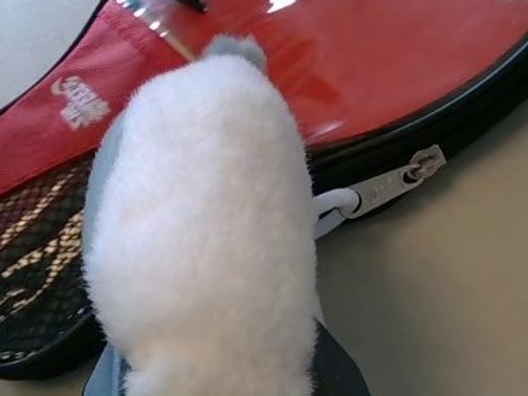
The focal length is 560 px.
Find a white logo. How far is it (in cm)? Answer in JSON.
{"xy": [87, 107], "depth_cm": 19.6}
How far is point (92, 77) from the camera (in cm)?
20.1
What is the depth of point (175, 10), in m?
0.208
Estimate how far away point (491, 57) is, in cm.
15.7
